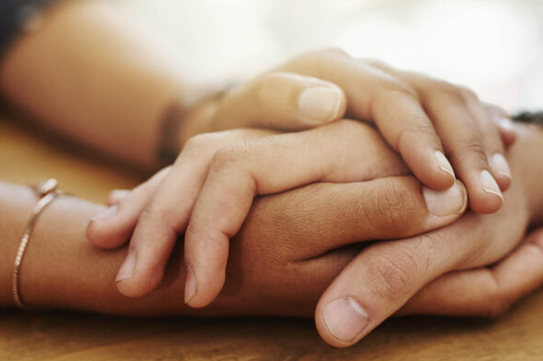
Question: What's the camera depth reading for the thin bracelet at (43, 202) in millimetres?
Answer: Close to 269mm.

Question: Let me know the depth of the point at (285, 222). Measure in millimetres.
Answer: That's 240mm.

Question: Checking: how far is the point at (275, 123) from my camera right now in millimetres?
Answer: Around 282mm.

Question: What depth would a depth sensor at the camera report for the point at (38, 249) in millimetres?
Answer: 255mm from the camera.

